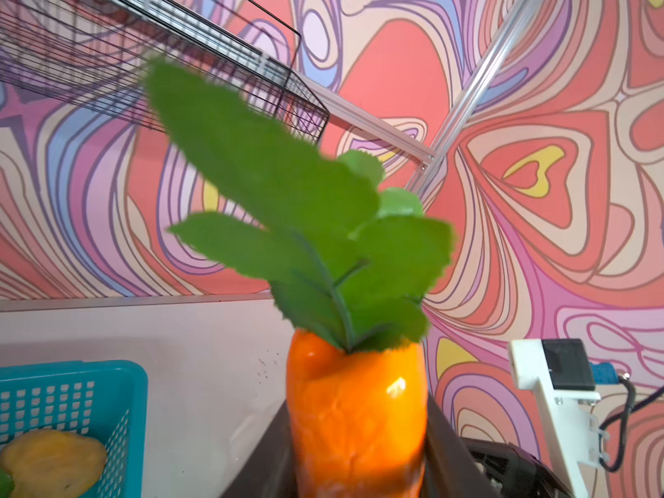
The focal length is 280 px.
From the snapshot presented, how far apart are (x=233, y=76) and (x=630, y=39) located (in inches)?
25.53

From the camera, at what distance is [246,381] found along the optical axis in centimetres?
53.0

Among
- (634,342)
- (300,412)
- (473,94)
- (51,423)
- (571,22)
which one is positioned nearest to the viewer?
(300,412)

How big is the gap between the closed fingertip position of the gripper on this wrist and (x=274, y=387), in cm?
50.0

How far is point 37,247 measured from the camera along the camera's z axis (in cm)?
47.1

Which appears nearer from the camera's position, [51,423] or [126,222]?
[51,423]

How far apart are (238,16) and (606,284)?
0.683 metres

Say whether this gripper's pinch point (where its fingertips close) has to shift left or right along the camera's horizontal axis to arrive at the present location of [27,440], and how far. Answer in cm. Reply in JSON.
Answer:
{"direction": "left", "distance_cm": 32.2}

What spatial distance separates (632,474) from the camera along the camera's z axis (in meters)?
0.375

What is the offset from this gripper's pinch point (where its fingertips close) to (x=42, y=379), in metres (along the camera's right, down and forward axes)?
(-0.315, 0.081, 0.238)

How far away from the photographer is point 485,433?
550 millimetres

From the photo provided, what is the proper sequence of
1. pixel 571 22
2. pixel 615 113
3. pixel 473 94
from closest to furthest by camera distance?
pixel 615 113 < pixel 571 22 < pixel 473 94

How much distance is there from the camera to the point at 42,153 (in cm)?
41.2

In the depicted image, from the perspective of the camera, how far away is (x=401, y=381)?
0.204 ft

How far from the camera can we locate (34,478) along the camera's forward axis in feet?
1.017

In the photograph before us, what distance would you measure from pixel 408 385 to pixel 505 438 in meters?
0.642

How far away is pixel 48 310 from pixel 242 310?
0.301 m

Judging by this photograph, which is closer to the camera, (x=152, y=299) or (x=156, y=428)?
(x=156, y=428)

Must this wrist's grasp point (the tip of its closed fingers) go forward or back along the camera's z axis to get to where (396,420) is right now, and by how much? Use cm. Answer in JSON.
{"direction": "back", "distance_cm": 3.3}

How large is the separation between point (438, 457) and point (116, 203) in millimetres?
570

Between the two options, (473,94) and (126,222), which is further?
(473,94)

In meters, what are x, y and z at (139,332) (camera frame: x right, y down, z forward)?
(-0.332, 0.136, 0.524)

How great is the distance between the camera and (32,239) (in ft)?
1.522

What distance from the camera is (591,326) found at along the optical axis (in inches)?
16.62

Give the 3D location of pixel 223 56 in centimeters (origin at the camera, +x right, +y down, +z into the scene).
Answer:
(-15.1, -25.5, 40.7)

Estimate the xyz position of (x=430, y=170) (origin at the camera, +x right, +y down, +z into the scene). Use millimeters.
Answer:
(257, -189, 692)

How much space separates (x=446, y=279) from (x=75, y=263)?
0.715 metres
